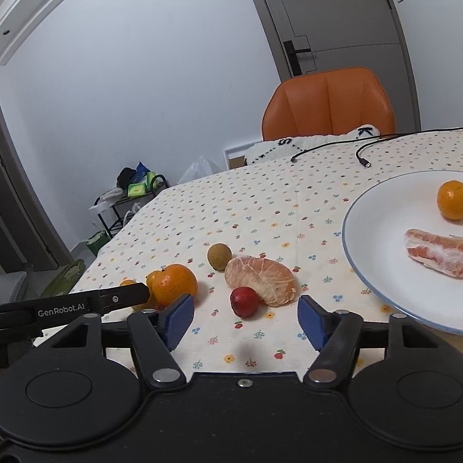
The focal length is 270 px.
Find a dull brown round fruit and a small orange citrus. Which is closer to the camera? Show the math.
Dull brown round fruit: at (218, 253), depth ≈ 26.5 cm
Small orange citrus: at (454, 195), depth ≈ 18.9 cm
Depths: 18.9 < 26.5
Closer to the camera: small orange citrus
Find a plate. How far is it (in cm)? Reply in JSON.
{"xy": [418, 283], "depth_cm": 16.7}
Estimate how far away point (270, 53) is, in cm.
134.3
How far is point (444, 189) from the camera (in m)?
0.198
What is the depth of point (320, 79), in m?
0.810
